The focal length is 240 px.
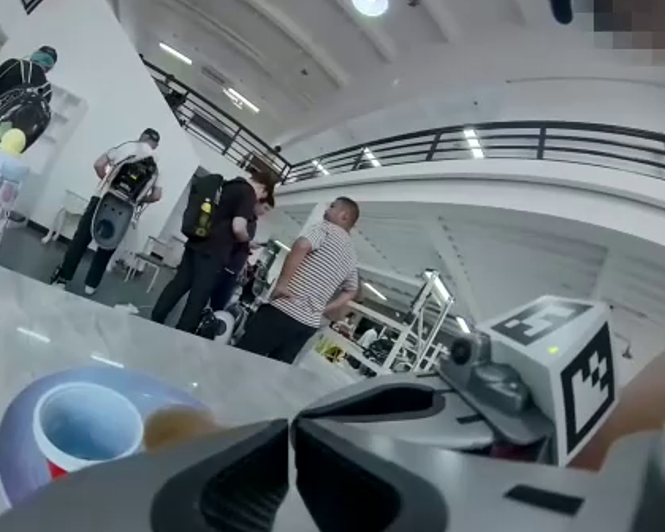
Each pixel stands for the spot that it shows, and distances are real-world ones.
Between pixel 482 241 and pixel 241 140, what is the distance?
18.121ft

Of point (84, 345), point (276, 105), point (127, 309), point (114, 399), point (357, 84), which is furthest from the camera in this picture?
point (276, 105)

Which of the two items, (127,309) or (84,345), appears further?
(127,309)

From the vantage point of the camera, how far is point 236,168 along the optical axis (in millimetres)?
4858

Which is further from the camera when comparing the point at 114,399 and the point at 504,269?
the point at 504,269

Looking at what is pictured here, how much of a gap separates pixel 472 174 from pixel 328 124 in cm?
464.2

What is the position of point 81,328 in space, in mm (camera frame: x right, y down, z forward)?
(-417, 92, 259)

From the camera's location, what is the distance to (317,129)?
233.65 inches

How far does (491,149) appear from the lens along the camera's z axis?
2.511m

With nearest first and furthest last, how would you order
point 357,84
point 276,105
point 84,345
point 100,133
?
point 84,345 → point 100,133 → point 357,84 → point 276,105

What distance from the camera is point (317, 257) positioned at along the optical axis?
4.943 feet

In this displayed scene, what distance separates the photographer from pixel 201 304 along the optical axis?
161.6cm

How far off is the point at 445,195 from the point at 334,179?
1.765 metres

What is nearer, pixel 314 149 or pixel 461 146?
pixel 461 146

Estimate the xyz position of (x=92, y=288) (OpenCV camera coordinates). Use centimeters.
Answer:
(-232.3, 14.6, 163.3)

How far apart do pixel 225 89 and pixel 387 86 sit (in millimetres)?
5079

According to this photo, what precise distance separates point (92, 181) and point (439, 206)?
14.150 feet

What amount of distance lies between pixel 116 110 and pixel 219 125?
281.1cm

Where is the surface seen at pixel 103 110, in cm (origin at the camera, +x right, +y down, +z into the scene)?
(-301.8, -236.7, 216.1)

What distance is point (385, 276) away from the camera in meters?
2.540

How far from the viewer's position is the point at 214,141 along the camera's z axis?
16.015 feet

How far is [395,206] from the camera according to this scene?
9.272 feet

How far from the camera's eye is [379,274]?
2.621 meters
